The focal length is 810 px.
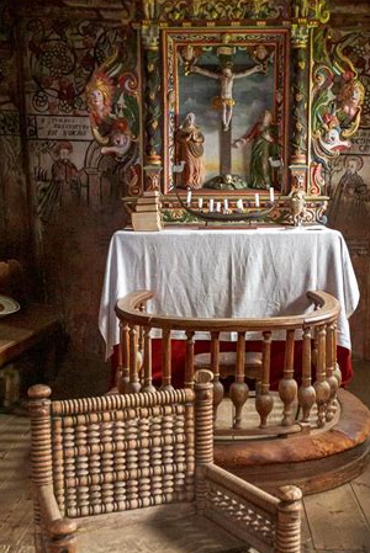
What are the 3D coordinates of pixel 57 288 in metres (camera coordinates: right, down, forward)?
(-1.16, 0.12, 7.50)

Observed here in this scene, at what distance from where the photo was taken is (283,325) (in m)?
4.13

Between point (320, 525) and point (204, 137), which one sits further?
point (204, 137)

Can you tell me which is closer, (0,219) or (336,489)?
(336,489)

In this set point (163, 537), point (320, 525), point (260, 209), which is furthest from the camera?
point (260, 209)

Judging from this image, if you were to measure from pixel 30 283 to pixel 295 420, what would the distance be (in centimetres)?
371

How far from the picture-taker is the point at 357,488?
436 cm

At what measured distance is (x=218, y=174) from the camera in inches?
265

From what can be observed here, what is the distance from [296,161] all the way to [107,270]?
72.2 inches

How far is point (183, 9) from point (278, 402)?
3310mm

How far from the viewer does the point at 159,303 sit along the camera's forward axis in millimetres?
5730

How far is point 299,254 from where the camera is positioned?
18.8 feet

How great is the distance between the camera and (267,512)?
2.59 metres

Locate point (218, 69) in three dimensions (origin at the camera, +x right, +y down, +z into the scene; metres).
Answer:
(0.27, -1.66, 6.60)

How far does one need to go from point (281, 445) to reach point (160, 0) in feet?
12.6

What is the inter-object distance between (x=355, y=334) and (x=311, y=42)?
2.62 m

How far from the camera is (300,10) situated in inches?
251

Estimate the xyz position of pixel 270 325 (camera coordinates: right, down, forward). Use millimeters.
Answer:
(436, 251, 4118)

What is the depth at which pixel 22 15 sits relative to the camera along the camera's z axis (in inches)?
283

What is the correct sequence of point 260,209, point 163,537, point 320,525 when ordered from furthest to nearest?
point 260,209
point 320,525
point 163,537

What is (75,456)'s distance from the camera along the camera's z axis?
283 centimetres

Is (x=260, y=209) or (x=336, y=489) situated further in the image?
(x=260, y=209)

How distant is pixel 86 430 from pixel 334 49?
4.64 metres
